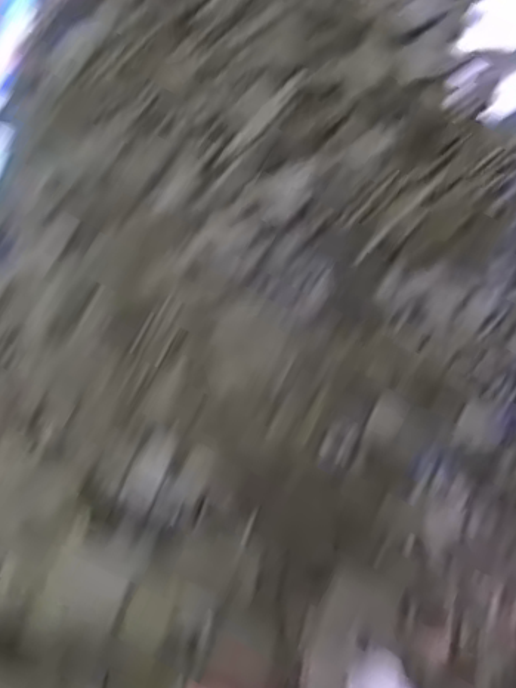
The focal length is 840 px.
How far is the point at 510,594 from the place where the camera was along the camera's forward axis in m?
0.539

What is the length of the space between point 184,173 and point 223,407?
0.149 meters

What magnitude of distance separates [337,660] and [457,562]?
0.106 metres

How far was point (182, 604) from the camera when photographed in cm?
50.8

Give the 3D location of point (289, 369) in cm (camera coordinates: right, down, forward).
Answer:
(2.0, 1.4, 54.0)

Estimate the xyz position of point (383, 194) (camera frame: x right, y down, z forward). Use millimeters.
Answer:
(82, -97, 533)

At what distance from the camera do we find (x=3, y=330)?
54.8 cm

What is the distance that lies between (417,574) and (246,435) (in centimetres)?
13.7

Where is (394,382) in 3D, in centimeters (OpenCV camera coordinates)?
(8.8, 2.3, 54.3)

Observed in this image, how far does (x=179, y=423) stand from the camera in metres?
0.532

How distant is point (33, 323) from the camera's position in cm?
54.3

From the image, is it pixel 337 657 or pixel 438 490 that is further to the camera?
pixel 438 490

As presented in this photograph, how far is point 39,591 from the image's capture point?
49.4 cm

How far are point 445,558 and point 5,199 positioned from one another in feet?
1.209

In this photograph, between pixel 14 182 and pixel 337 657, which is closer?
pixel 337 657

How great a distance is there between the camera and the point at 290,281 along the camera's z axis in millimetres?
545

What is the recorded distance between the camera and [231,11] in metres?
0.531

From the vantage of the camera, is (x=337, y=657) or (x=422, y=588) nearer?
(x=337, y=657)

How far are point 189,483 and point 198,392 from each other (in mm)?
53

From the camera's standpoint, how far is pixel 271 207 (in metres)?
0.523

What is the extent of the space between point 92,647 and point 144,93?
0.322 meters
